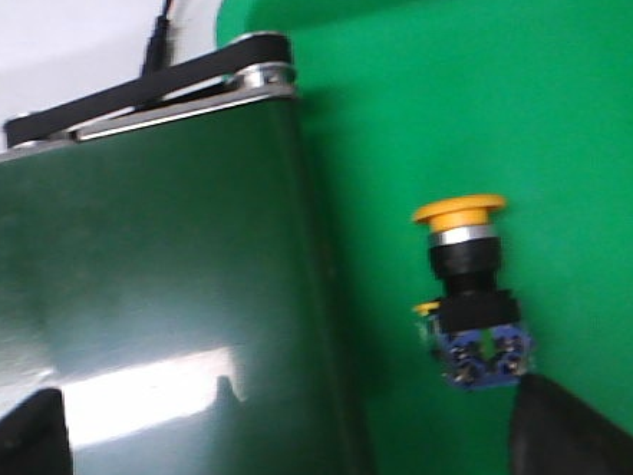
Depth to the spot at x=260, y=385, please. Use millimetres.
237
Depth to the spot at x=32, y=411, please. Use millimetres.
101
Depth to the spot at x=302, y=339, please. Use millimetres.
241
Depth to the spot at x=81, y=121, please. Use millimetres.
274
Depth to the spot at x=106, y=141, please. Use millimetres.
254
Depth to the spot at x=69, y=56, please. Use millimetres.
334
